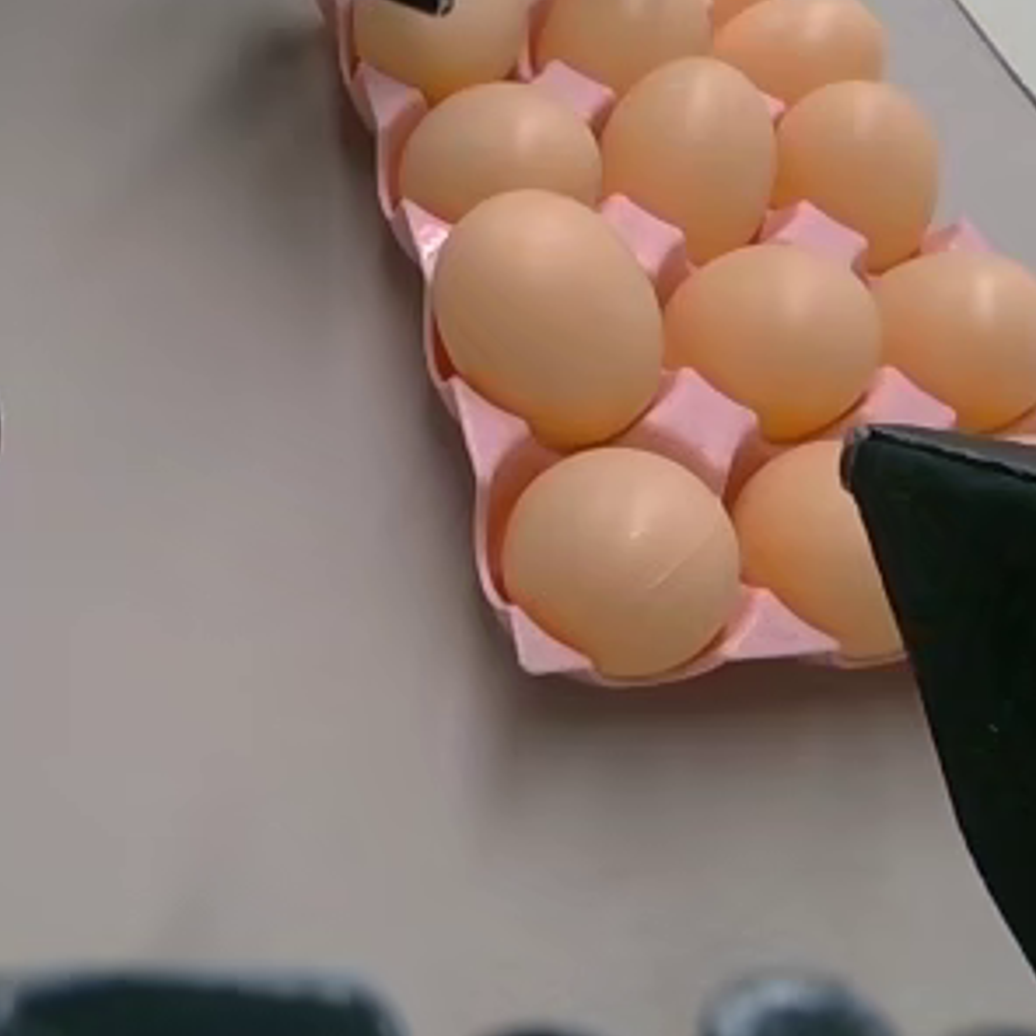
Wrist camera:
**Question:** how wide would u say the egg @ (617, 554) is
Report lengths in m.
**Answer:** about 0.039m

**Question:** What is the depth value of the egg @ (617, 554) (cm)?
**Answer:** about 22.4cm

